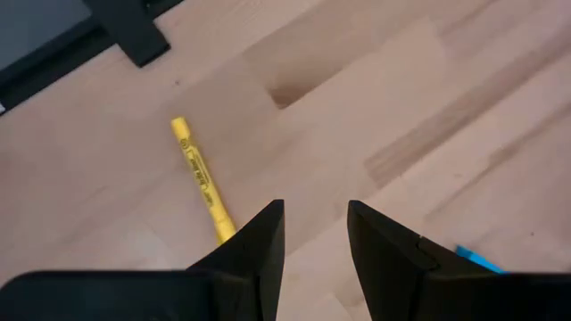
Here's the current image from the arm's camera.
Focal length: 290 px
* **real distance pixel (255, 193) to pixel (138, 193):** 8.1 cm.
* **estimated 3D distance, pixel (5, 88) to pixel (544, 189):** 42.1 cm.
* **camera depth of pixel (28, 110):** 18.0 cm.
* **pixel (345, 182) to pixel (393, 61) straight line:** 9.8 cm.
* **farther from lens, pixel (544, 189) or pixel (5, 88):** Pixel (544, 189).
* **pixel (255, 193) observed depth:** 21.2 cm.
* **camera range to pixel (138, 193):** 19.8 cm.
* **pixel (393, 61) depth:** 21.5 cm.
